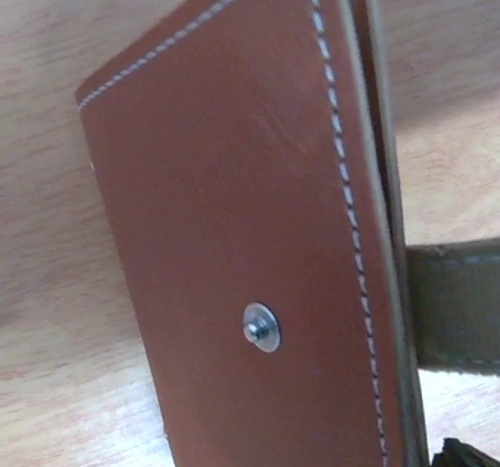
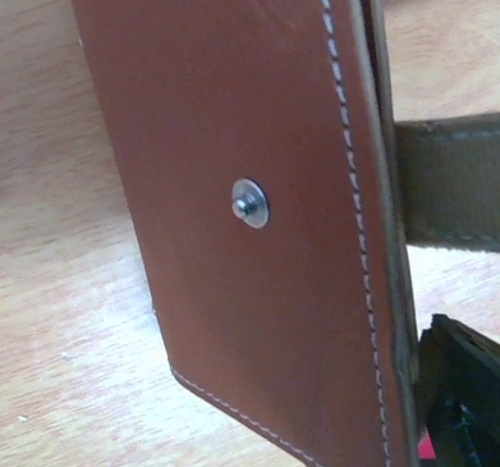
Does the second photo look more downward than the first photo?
Yes
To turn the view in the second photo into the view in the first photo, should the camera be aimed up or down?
Up
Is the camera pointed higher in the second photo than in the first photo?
No
